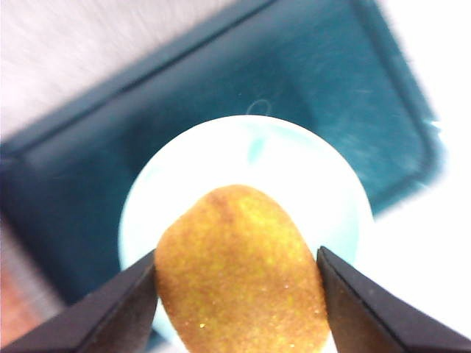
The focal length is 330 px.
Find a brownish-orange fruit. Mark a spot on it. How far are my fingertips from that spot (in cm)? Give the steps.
Where the fingertips would meet: at (243, 257), depth ≈ 12.3 cm
Brownish-orange fruit: at (239, 284), depth ≈ 10.2 cm
Forward = object depth - fingertip depth = 10.2 - 12.3 = -2.1 cm
Right of the fingertips ≈ -0.1 cm
Down from the fingertips ≈ 0.3 cm
Distance = √(forward² + right² + down²) = √((-2.1)² + (-0.1)² + 0.3²) = 2.1 cm
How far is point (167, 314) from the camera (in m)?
0.107
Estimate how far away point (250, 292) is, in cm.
10.1
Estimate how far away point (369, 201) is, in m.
0.224
